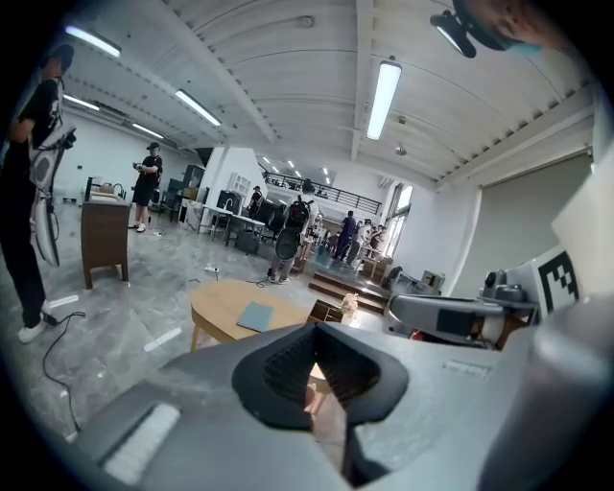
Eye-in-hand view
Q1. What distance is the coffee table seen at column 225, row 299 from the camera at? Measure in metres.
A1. 0.74

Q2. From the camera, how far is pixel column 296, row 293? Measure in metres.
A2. 2.09

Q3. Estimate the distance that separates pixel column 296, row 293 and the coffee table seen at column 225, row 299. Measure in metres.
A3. 1.43

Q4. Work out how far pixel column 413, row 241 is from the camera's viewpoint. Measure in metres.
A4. 2.87

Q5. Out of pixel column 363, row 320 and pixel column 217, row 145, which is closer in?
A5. pixel column 363, row 320

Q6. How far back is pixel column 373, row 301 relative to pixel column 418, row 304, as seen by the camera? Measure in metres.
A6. 2.33

